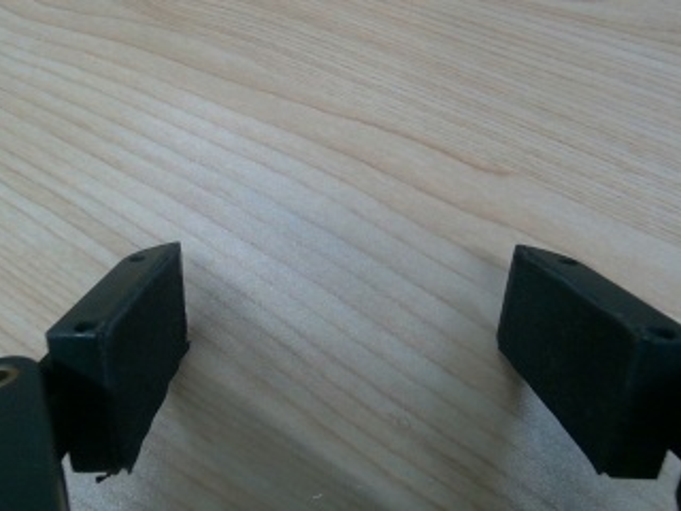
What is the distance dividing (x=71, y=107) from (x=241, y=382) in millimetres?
101

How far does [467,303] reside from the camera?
11.3 centimetres

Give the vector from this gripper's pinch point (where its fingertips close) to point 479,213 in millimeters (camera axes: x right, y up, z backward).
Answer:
(38, 19, -13)

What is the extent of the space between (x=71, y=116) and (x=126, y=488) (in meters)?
0.106

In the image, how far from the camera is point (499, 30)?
163mm

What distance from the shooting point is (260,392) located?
98 mm

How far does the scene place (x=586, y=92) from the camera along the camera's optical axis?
0.151m

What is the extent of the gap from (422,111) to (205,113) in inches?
2.57

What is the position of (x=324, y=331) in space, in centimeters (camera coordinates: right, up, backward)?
(-0.4, -1.7, -10.6)

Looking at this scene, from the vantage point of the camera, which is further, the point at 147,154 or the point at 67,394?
the point at 147,154

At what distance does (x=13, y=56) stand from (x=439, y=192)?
0.143m

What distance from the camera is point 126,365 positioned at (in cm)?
6.5

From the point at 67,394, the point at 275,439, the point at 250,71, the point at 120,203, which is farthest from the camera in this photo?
the point at 250,71

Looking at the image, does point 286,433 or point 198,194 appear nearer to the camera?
point 286,433

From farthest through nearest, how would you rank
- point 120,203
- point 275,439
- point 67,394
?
point 120,203 > point 275,439 > point 67,394

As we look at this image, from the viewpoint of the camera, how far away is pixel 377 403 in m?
0.100

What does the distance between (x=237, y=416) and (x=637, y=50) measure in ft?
0.558

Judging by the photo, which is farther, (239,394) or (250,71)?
(250,71)

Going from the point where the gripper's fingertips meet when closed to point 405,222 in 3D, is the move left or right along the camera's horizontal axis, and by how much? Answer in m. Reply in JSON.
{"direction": "right", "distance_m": 0.019}

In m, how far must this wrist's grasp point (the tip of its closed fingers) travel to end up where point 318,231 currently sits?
0.017

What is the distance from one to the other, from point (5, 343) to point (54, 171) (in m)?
0.050

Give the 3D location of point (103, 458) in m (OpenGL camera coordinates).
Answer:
(-0.034, -0.029, -0.063)

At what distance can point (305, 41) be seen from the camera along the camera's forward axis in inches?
6.05

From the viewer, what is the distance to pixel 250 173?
0.415 ft

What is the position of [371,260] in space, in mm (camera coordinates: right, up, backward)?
(7, -1, -116)

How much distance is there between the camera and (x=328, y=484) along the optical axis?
9.1 cm

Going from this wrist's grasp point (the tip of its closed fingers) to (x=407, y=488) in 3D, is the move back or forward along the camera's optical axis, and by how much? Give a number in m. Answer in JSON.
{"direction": "back", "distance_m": 0.020}
